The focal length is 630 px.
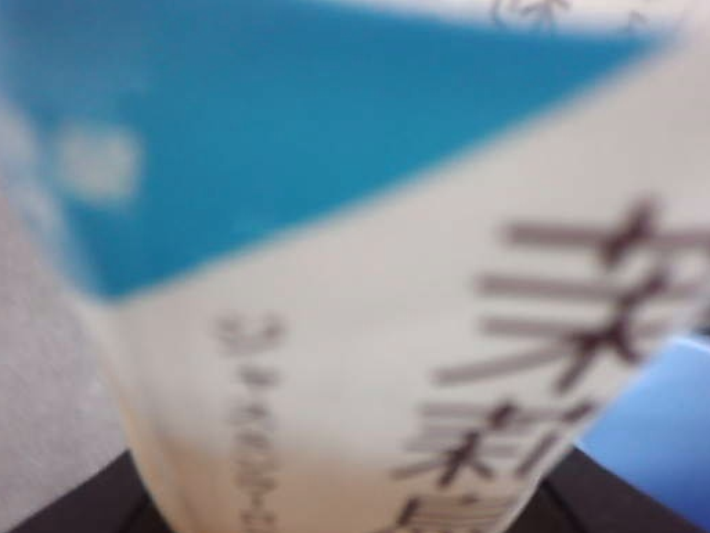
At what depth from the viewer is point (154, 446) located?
0.221ft

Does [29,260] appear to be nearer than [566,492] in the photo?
No

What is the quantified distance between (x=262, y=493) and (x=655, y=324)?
40 millimetres

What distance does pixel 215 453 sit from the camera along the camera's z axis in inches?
2.42

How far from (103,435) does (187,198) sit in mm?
277

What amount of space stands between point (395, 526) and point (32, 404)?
291mm

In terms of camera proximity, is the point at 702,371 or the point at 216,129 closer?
the point at 216,129

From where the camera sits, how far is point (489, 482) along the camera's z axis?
0.213ft

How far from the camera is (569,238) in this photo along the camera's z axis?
0.166 feet

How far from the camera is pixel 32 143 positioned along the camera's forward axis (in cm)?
8.7

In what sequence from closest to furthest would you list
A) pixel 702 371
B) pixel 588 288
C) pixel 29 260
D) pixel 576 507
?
pixel 588 288 → pixel 576 507 → pixel 702 371 → pixel 29 260

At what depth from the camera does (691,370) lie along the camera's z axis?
22.4cm

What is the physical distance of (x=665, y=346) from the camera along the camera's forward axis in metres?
0.224

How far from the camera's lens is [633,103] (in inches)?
2.19

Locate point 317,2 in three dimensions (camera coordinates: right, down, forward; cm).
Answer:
(-0.4, -2.8, 6.6)

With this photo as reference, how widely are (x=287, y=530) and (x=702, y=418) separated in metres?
0.213

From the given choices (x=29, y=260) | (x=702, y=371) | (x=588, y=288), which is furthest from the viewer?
(x=29, y=260)

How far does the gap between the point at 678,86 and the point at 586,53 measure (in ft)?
0.034

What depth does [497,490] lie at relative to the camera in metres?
0.068

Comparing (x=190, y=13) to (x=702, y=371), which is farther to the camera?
(x=702, y=371)

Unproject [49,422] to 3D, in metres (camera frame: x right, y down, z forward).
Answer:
(-0.143, 0.073, 0.297)

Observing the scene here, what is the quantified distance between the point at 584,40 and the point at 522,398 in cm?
4.1

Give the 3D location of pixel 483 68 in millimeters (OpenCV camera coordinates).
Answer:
(12, -19, 60)
